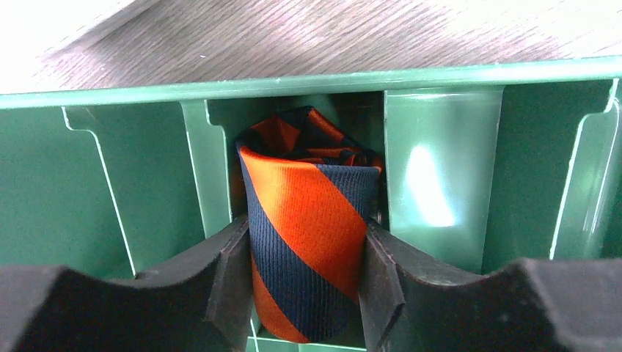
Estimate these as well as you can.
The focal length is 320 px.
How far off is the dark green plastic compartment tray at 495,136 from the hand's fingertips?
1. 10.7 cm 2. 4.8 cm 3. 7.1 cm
1. 10.7 cm

